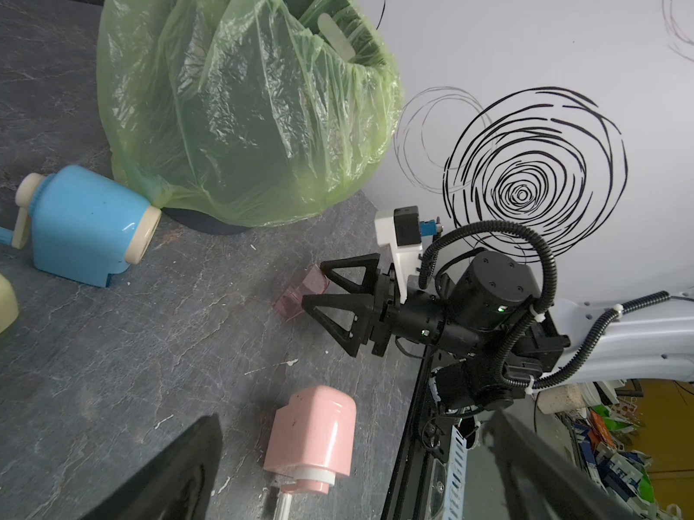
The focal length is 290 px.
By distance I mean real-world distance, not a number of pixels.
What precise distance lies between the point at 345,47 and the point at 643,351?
1.476 ft

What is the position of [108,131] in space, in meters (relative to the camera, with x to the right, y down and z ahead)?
(-0.172, -0.087, 0.214)

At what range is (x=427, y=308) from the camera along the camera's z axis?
0.309 m

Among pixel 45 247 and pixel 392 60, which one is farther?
pixel 392 60

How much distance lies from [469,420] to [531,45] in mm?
619

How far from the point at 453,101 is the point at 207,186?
522mm

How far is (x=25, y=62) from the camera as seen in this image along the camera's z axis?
32.0cm

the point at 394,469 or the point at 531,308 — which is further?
the point at 394,469

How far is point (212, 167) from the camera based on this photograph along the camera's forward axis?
20.7cm

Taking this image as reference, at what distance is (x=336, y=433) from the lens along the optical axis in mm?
256

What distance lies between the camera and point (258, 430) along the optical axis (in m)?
0.293

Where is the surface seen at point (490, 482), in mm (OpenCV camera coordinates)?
(237, 343, 467)

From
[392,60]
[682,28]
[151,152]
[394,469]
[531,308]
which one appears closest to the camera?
[151,152]

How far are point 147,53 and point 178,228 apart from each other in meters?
0.188

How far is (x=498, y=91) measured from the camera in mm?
528

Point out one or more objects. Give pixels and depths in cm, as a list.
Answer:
- tray (315, 282): 41.1 cm

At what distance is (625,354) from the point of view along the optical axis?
0.309m

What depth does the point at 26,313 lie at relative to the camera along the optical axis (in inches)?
9.00
